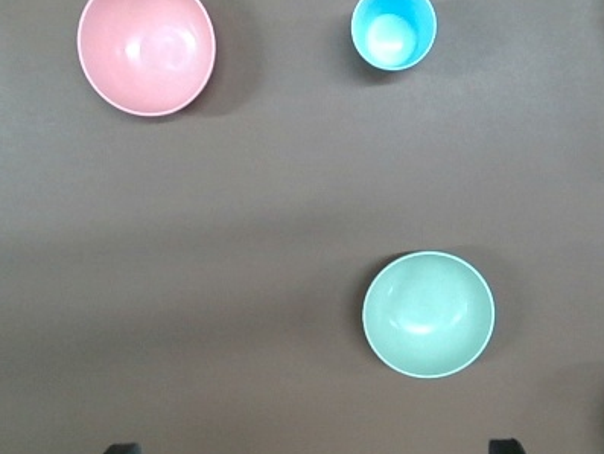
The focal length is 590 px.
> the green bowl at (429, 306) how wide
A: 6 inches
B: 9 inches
A
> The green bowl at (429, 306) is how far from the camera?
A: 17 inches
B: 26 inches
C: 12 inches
B
